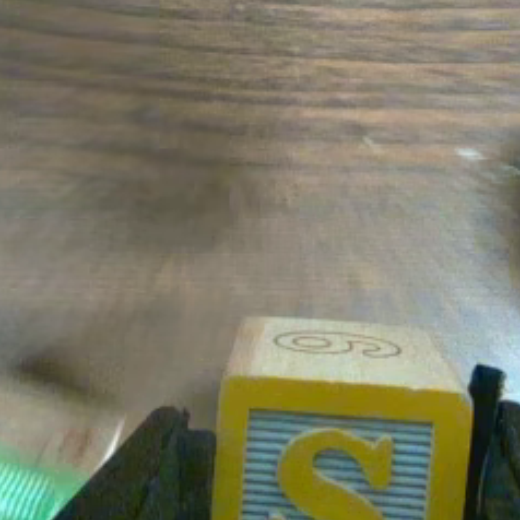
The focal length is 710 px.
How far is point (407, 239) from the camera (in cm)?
15.8
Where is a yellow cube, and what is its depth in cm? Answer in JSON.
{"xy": [346, 418], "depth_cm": 8.0}
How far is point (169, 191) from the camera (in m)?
0.156
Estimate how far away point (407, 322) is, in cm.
16.0
